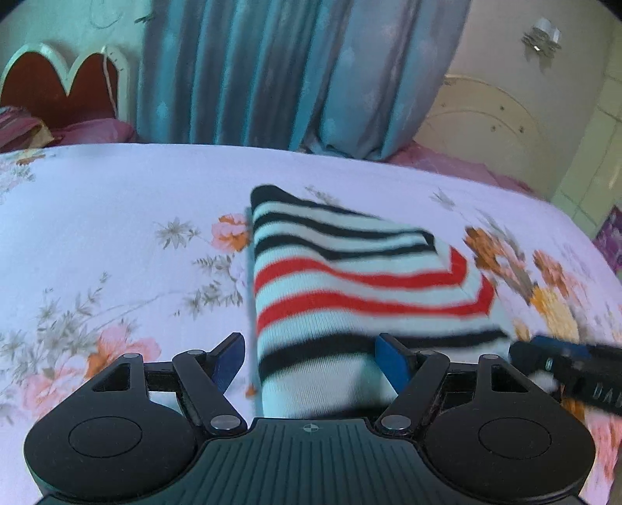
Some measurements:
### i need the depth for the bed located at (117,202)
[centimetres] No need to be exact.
30 cm

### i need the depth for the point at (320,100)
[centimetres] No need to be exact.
121 cm

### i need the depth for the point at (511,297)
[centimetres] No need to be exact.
34 cm

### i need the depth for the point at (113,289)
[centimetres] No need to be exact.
21 cm

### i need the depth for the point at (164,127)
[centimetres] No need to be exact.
119 cm

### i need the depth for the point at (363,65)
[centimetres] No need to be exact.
110 cm

